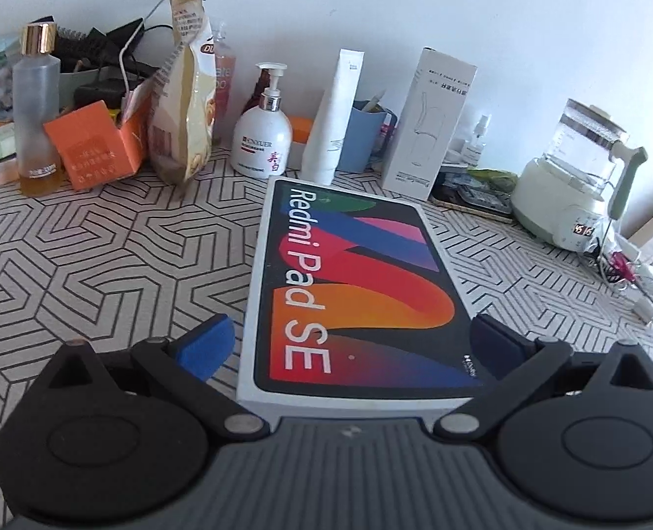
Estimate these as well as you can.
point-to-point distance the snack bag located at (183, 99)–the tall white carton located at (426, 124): 12 inches
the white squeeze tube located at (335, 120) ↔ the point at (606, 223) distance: 18 inches
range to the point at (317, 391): 7 inches
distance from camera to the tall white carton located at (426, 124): 18 inches
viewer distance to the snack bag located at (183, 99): 12 inches
